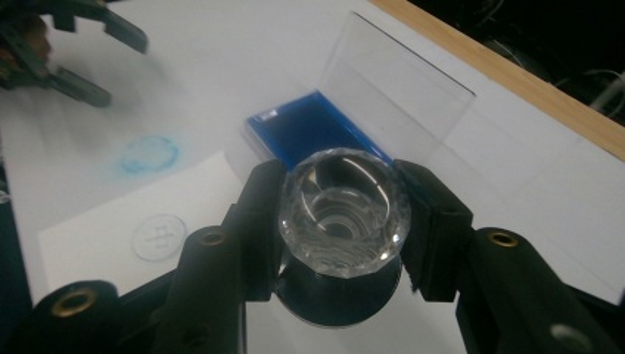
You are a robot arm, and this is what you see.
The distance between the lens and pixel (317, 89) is 36.3 cm.
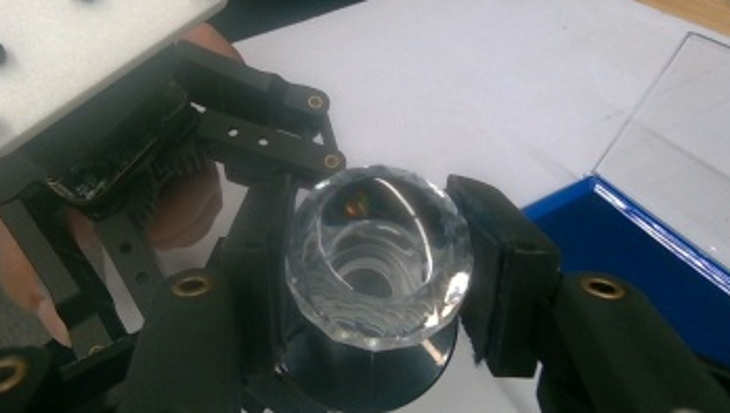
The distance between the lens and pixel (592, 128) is 32.0 cm.
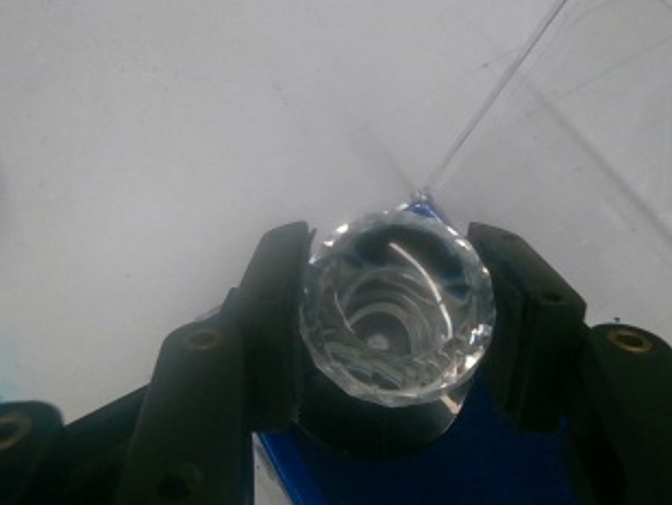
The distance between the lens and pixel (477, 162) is 18.2 cm.
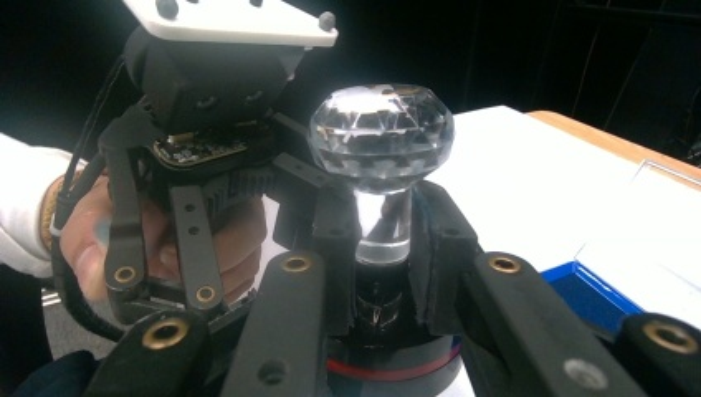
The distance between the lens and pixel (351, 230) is 7.5 cm.
